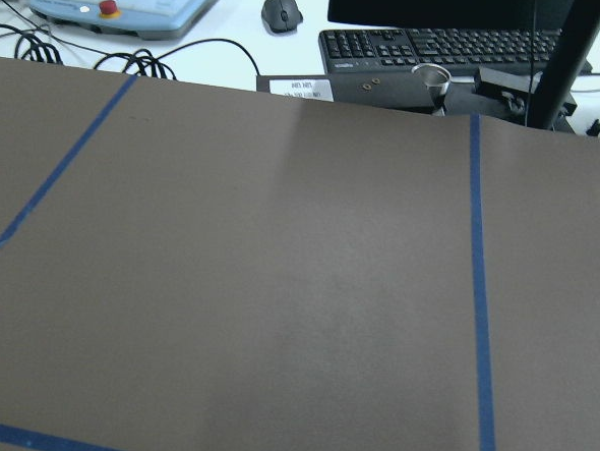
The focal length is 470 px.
Let me know the depth of the spot at pixel (x=210, y=263).
39.5 cm
Compare the spot at pixel (x=291, y=428) with the spot at pixel (x=451, y=171): which one is closer to the camera?
the spot at pixel (x=291, y=428)
Estimate how far the spot at pixel (x=291, y=428) lies from the spot at pixel (x=461, y=397) in the physical scene.
12.0 cm
What's the front-to-back distance from the spot at pixel (x=461, y=397) to the spot at pixel (x=377, y=286), relative to the camera?
5.7 cm
How much distance separates the camera from the spot at pixel (x=164, y=372)?
33.4 cm
